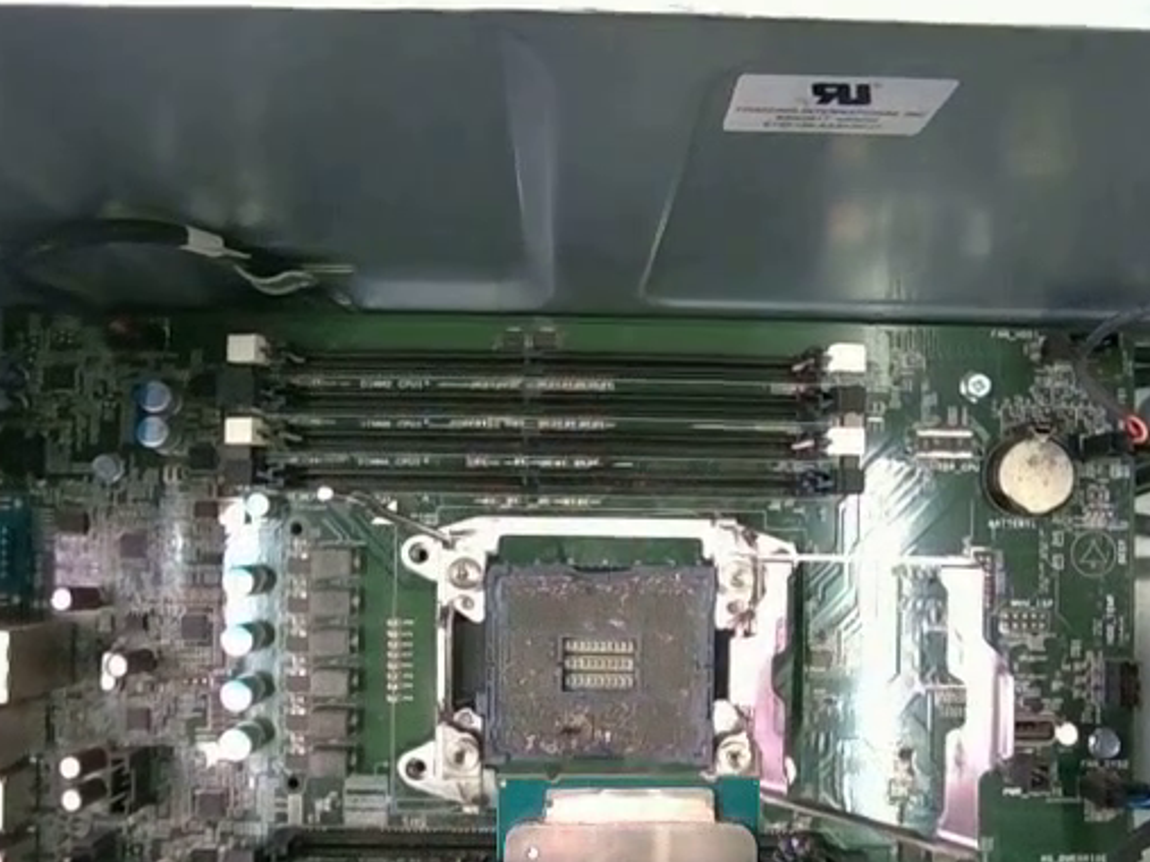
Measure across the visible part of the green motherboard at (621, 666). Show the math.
Physical size ≈ 27.8 cm
Edge pixels: (87, 679), (1130, 655)
Apparent size = √((1130 − 87)² + (679 − 655)²) = 1043 px
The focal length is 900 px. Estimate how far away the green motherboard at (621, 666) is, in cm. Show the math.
Depth = focal length × physical size ÷ apparent size = 900 × 27.8 ÷ 1043 = 24.0 cm
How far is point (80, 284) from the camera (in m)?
0.21
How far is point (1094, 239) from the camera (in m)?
0.18
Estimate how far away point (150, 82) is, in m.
0.12
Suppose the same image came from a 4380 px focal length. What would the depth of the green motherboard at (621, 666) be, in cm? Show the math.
Depth = focal length × physical size ÷ apparent size = 4380 × 27.8 ÷ 1043 = 116.7 cm
